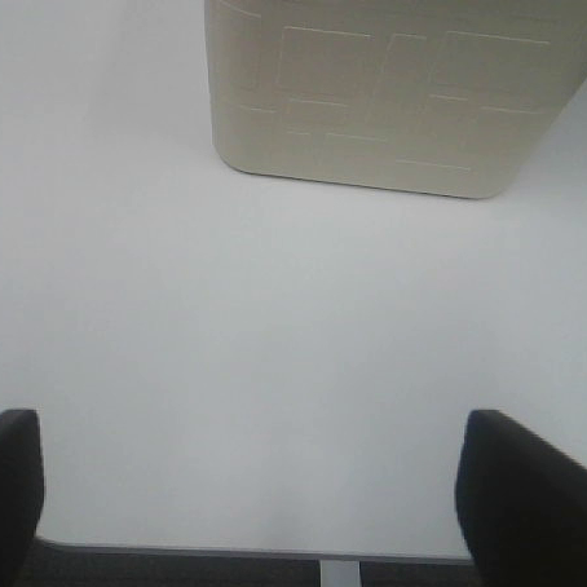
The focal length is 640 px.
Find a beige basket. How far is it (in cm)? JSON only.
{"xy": [405, 91], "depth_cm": 38.1}
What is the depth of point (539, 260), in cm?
43.6
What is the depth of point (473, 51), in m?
0.35
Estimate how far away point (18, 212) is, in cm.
44.8
